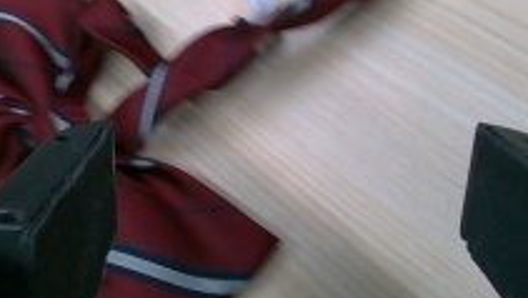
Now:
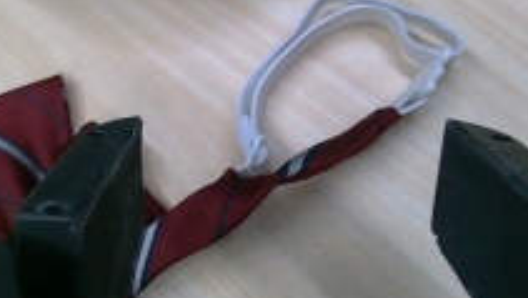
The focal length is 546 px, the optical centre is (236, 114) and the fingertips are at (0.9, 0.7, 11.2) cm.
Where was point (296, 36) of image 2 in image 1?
out of view
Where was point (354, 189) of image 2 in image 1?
[365, 40]
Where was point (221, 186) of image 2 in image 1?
[223, 34]
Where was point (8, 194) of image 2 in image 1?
[25, 66]
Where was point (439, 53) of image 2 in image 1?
out of view
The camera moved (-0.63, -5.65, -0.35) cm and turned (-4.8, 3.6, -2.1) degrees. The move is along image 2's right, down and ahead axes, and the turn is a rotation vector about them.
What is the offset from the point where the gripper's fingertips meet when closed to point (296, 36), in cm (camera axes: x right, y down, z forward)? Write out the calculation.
Same point in image 1: out of view, so can't triangulate
Depth ≈ 17.6 cm
Right of the camera = (x - centre x) * depth / focal length = (296 - 236) * 17.6 / 546 = 1.9 cm
Down from the camera = (y - centre y) * depth / focal length = (36 - 114) * 17.6 / 546 = -2.5 cm
From the fingertips = (right, down, depth) - fingertips = (1.9, -2.5, 17.6) - (0.9, 0.7, 11.2) = (1.0, -3.2, 6.4) cm
Between the fingers? no
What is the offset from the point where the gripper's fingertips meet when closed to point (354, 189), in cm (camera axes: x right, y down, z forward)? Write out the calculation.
Same point in image 1: (365, 40)
Lens distortion: small
Corrected for the turn = (365, 40) rotated by (4.8, -3.6, 2.1) degrees = (334, -2)
Disparity in y = -2 - 189 = -191 px
Pixels from centre = -2 - 114 = -116 px
Depth = (focal length * move down - pixels from centre * move ahead) / disparity = (546 * (-5.65) - (-116) * (-0.35)) / (-191) = (-3084.9 - 40.6) / (-191) = -3125.5 / (-191) = 16.4 cm
Right of the camera = (x - centre x) * depth / focal length = (354 - 236) * 16.4 / 546 = 3.5 cm
Down from the camera = (y - centre y) * depth / focal length = (189 - 114) * 16.4 / 546 = 2.3 cm
From the fingertips = (right, down, depth) - fingertips = (3.5, 2.3, 16.4) - (0.9, 0.7, 11.2) = (2.6, 1.6, 5.2) cm
Between the fingers? no
